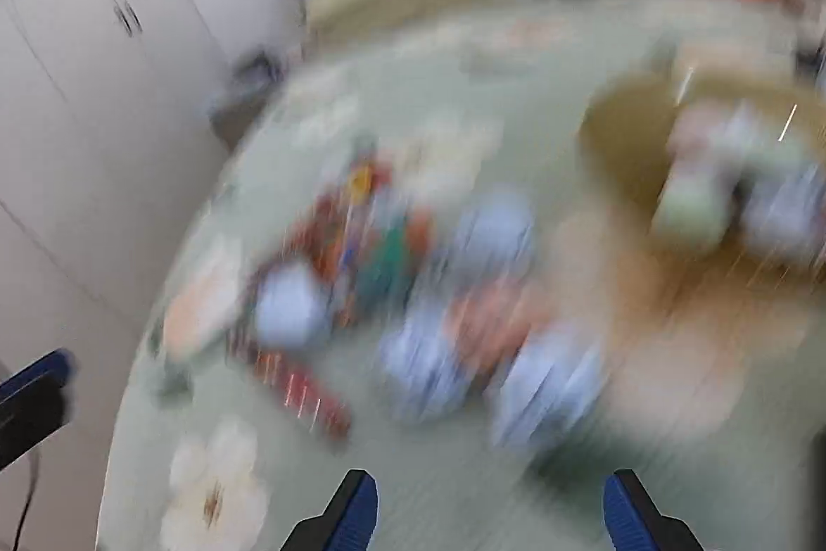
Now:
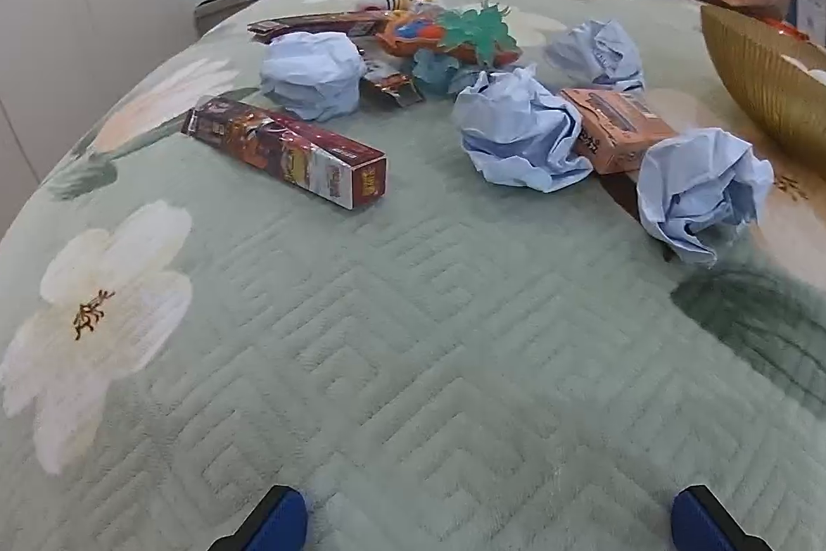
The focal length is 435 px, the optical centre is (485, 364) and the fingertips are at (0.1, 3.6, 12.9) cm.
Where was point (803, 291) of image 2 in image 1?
[636, 453]
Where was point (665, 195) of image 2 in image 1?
[504, 417]
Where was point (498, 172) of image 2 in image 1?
[409, 408]
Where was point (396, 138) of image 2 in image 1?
[356, 362]
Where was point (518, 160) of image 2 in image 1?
[417, 401]
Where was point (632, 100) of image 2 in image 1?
[514, 279]
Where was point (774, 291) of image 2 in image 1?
[604, 460]
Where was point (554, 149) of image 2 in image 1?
[437, 388]
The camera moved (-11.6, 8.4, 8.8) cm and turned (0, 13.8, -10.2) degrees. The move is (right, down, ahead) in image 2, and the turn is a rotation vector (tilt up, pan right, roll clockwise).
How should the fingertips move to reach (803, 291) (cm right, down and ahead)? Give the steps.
Same point in image 1: (636, 453)
Lens distortion: too large to triangulate
Depth by eye ≈ 14.8 cm
Right of the camera ≈ 13.6 cm
Down from the camera ≈ -3.1 cm
Offset = (right, down, depth) - fingertips = (13.6, -3.1, 14.8) - (0.1, 3.6, 12.9) = (13.5, -6.7, 1.9) cm
Between the fingers? no
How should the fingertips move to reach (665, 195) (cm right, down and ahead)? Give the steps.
Same point in image 1: (504, 417)
Lens distortion: too large to triangulate
Depth by eye ≈ 13.9 cm
Right of the camera ≈ 6.5 cm
Down from the camera ≈ -6.1 cm
Offset = (right, down, depth) - fingertips = (6.5, -6.1, 13.9) - (0.1, 3.6, 12.9) = (6.4, -9.7, 1.0) cm
Between the fingers? no
